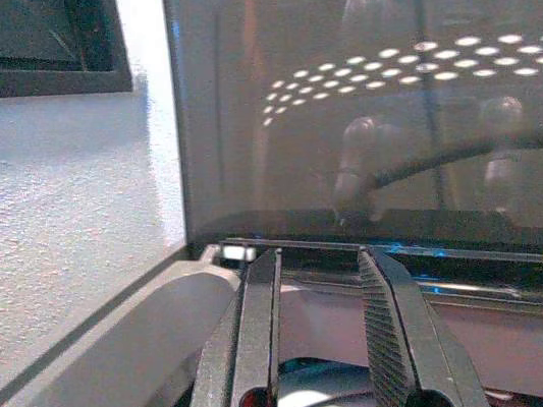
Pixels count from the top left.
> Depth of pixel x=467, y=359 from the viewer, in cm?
Somewhere near 7.2 cm.
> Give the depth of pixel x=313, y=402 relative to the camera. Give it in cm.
Looks like 35.3 cm.
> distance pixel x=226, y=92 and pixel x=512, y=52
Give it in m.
They're about 0.201 m apart.
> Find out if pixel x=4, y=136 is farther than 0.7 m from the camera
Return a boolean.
False
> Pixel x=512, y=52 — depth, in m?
Pixel x=512, y=52 sits about 0.253 m away.
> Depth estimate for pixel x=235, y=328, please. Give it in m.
Its depth is about 0.078 m.
